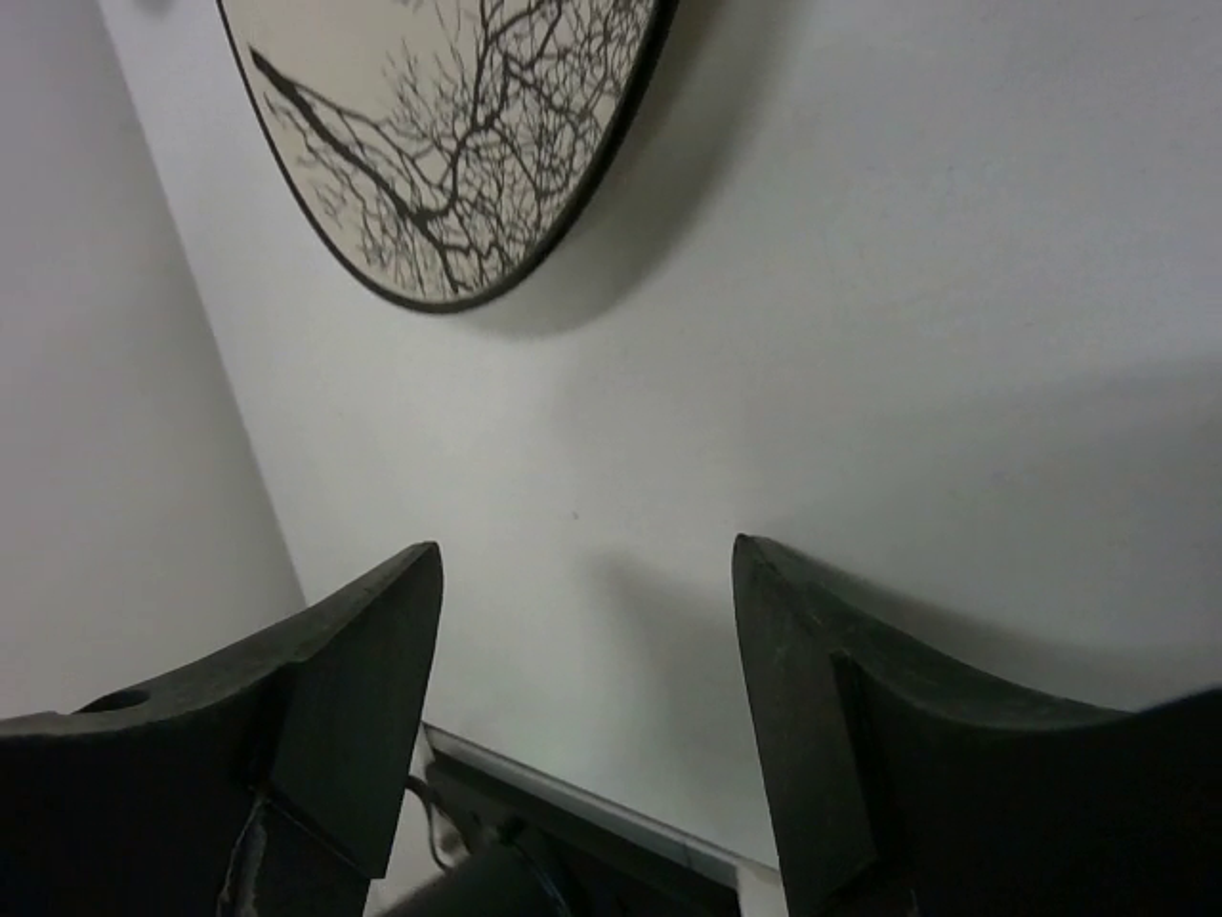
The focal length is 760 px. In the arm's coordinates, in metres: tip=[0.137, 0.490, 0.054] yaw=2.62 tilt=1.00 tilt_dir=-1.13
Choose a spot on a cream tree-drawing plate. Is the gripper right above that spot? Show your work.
Cream tree-drawing plate: pixel (443, 132)
Going straight down, the gripper lands at: (678, 527)
Offset right in the image ≈ -0.065 m
Offset up in the image ≈ 0.081 m
Image right, in the arm's axes = (cos(yaw), sin(yaw)) = (cos(2.62), sin(2.62)) = (-0.867, 0.498)
Image up, in the arm's axes = (-sin(yaw), cos(yaw)) = (-0.498, -0.867)
Move = offset right × image right + offset up × image up = -0.065 × (-0.867, 0.498) + 0.081 × (-0.498, -0.867) = (0.016, -0.103) m
Goal = tip + move = (0.137, 0.490) + (0.016, -0.103) = (0.153, 0.387) m
Distance to move = √(0.016² + (-0.103)²) = 0.104 m
Lined up (within 0.02 m)? 0.104 ≥ 0.02, so no
